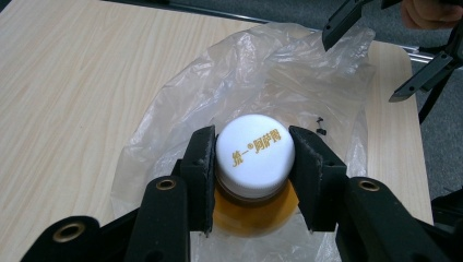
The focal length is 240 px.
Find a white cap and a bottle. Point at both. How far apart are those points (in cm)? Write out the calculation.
White cap: pixel (254, 147), depth ≈ 9.3 cm
Bottle: pixel (256, 199), depth ≈ 9.4 cm
Offset in the image plane ≈ 2.0 cm
Depth offset = 9.4 − 9.3 = 0.1 cm
Total distance = √(offset in the image plane² + depth offset²) = √(2.0² + 0.1²) = 2.0 cm
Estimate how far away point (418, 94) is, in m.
1.052
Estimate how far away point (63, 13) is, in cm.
36.0
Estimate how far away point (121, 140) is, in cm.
27.0
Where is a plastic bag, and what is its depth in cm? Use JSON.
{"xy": [268, 73], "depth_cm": 25.3}
